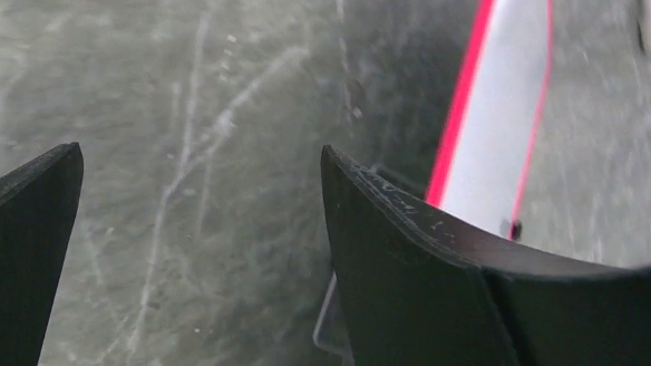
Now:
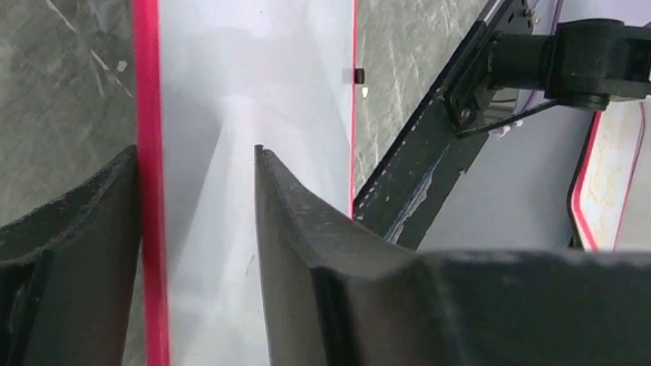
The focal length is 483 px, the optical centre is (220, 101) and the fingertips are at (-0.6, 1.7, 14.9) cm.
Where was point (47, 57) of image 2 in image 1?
[322, 72]
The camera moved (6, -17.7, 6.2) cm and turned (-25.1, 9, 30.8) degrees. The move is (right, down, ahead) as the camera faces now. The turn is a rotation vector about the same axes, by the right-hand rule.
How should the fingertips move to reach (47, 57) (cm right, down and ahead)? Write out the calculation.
In image 1: (322, 72)
Lens distortion: small
Without the rotation = (322, 72) rotated by (25.1, -9, -30.8) degrees = (162, -185)
Parallax in y = -185 - 57 = -242 px
Pixels from centre = -185 - 101 = -286 px
Depth = (focal length * move down - pixels from centre * move ahead) / parallax = (483 * (-17.7) - (-286) * 6.2) / (-242) = (-8549.1 - (-1773.2)) / (-242) = -6775.9 / (-242) = 28.0 cm
Right of the camera = (x - centre x) * depth / focal length = (47 - 220) * 28.0 / 483 = -10.0 cm
Down from the camera = (y - centre y) * depth / focal length = (57 - 101) * 28.0 / 483 = -2.6 cm
From the fingertips = (right, down, depth) - fingertips = (-10.0, -2.6, 28.0) - (-0.6, 1.7, 14.9) = (-9.4, -4.3, 13.1) cm
Would the fingertips close on that exact spot? no
